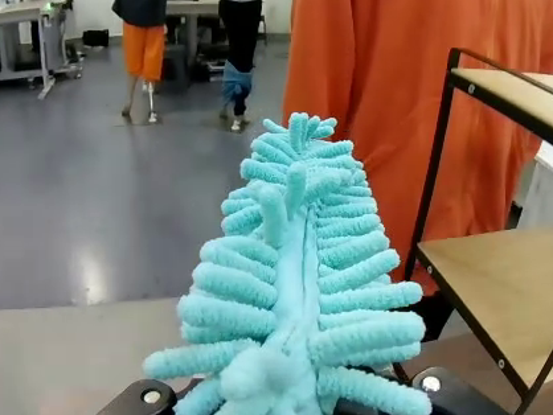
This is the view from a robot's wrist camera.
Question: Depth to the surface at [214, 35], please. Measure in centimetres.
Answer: 499.7 cm.

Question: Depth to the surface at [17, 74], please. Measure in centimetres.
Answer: 401.1 cm.

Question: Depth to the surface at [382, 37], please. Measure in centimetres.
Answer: 61.2 cm.

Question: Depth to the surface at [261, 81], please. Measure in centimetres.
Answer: 442.8 cm.

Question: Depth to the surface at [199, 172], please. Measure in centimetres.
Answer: 287.1 cm.

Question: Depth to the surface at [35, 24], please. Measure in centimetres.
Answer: 439.9 cm.

